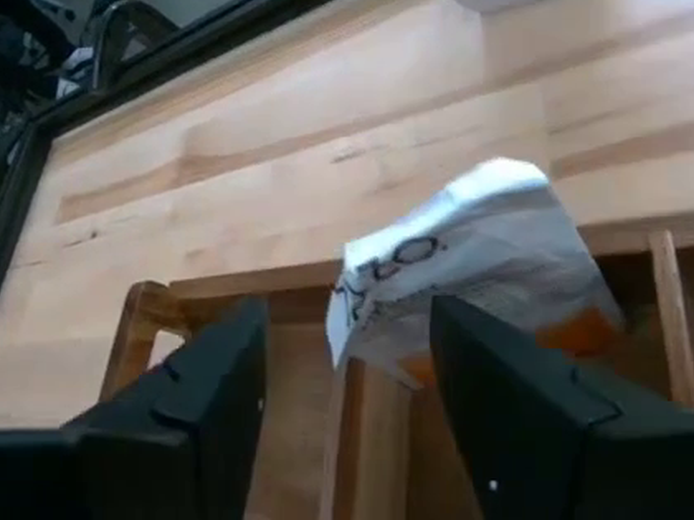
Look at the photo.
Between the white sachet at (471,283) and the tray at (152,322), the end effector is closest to the white sachet.
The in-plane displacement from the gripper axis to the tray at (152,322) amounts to 64 mm left and 44 mm down.
